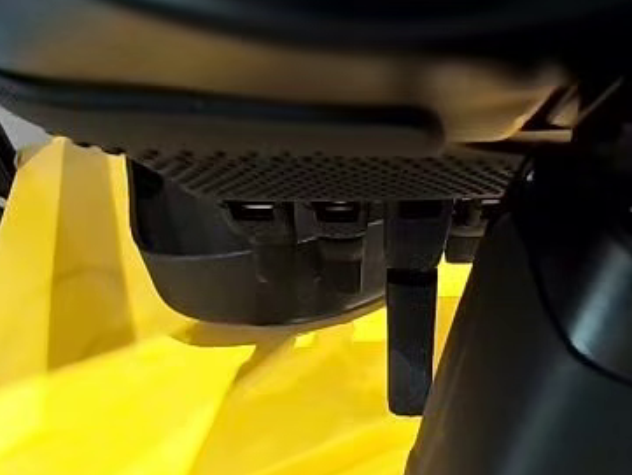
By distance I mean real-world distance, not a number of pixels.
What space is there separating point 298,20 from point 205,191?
0.142ft

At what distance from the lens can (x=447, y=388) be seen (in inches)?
3.00

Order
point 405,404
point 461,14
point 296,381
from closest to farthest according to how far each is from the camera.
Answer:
point 461,14 → point 405,404 → point 296,381

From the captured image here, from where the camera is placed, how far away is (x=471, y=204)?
97 mm

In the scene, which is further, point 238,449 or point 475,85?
point 238,449

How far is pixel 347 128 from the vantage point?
6.1cm

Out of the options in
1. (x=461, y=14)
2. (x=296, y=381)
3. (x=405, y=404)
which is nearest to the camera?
(x=461, y=14)

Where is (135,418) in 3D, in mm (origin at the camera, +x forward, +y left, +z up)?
(175, 59, -59)

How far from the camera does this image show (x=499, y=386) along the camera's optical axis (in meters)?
0.06

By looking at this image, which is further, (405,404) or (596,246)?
(405,404)

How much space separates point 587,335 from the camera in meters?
0.05

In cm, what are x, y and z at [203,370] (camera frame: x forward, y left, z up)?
(18.9, 4.0, -4.8)

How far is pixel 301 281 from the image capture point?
165 mm

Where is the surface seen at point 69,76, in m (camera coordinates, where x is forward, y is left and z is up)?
(0.059, 0.024, 0.016)

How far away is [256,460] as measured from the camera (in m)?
0.15

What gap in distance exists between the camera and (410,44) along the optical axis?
0.166 ft

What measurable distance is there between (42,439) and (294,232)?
0.397 feet

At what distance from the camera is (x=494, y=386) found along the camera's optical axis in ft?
0.21

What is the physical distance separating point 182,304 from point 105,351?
35 mm

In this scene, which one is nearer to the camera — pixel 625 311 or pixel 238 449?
pixel 625 311

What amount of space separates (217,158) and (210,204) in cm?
13.7

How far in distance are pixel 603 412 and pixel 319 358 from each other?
0.14 m
